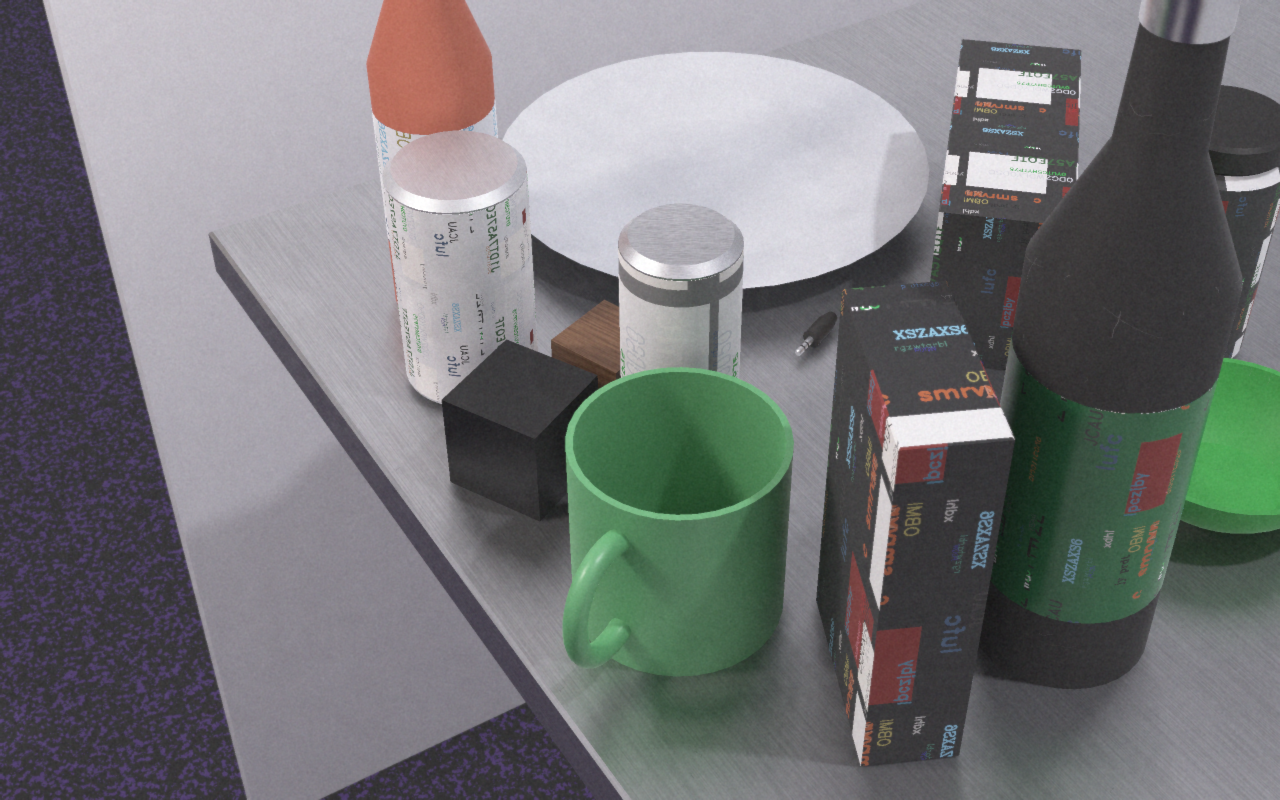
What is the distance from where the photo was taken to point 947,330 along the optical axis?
622mm

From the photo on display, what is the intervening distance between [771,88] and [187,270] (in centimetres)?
46.1

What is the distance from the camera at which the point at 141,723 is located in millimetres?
1741

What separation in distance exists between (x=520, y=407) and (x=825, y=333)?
18.8 centimetres

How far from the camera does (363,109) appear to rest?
4.112 feet

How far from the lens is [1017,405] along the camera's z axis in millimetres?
648

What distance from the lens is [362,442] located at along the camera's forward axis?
0.835 metres

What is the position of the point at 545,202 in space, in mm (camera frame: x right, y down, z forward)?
(-52, -109, 962)

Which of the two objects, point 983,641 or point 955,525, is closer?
point 955,525

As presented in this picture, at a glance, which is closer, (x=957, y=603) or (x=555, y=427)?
(x=957, y=603)

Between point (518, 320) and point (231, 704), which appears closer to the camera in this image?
point (518, 320)

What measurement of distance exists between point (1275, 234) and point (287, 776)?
1.051 m

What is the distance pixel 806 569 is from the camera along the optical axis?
767 mm

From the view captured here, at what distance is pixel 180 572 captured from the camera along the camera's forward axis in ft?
6.231

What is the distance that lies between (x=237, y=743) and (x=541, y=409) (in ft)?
2.968

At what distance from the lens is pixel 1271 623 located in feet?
2.429

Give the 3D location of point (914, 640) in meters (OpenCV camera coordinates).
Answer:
(0.101, 0.088, 0.639)
